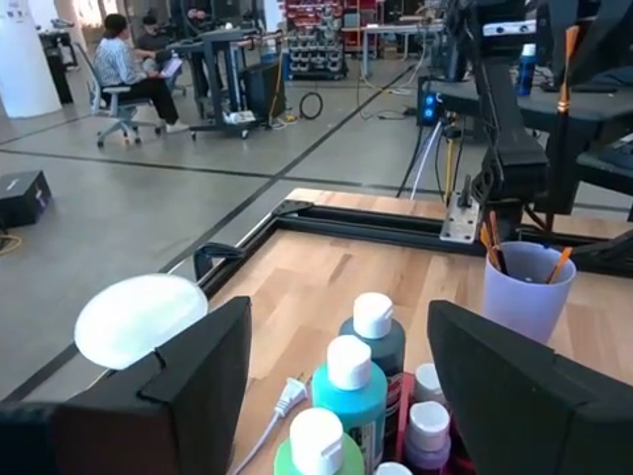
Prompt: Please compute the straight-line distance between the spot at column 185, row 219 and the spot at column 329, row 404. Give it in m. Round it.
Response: About 2.7 m

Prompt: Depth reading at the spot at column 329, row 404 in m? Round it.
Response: About 0.3 m

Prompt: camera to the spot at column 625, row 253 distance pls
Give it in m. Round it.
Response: About 0.6 m

